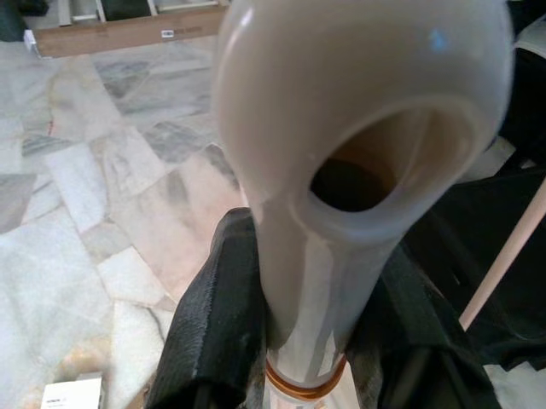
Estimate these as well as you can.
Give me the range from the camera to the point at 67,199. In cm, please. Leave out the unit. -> 102.0
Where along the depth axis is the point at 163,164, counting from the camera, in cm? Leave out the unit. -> 112.1
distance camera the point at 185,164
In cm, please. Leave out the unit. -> 112.7
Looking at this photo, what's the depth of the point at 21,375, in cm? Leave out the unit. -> 75.4
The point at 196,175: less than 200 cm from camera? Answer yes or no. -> yes
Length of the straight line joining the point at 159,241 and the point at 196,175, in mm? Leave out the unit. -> 255
